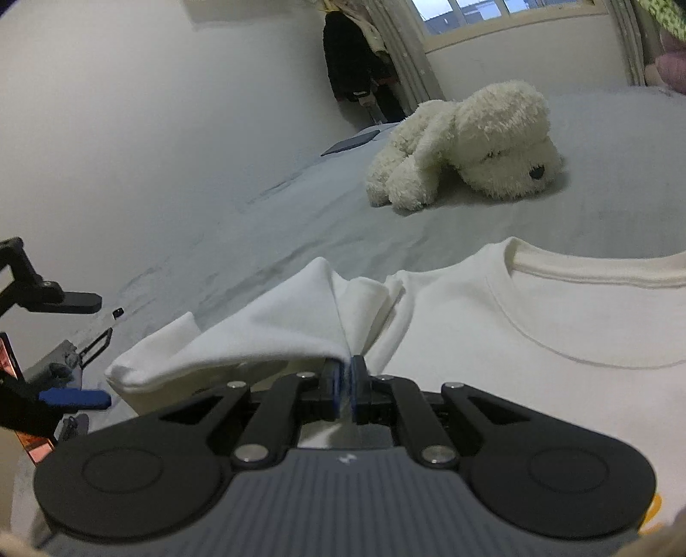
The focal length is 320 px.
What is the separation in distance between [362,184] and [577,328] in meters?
0.468

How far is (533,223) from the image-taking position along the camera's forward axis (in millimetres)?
219

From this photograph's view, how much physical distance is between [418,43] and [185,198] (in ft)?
6.139

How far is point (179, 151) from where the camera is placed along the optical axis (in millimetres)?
1345

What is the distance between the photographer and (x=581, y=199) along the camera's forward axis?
0.703ft

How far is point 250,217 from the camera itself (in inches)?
29.53

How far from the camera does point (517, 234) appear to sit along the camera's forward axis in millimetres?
216

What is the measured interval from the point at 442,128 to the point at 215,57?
1.828 m

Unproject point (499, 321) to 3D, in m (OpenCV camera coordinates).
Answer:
(0.077, 0.018, 0.146)

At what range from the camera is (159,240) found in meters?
1.332

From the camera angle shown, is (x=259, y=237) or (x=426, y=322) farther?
(x=259, y=237)

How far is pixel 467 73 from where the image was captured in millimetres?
1732

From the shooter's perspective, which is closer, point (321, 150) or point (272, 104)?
point (272, 104)

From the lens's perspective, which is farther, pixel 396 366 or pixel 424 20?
pixel 424 20

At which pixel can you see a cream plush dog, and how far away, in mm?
[467, 146], 268 mm

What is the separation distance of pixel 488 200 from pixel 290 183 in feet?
2.599

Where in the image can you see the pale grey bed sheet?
(257, 223)

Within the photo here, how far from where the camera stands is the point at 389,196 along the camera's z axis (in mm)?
348

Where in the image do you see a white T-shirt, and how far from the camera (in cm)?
(536,326), 13.2 cm

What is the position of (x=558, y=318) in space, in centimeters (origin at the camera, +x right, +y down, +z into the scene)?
(10.3, 1.6, 13.0)
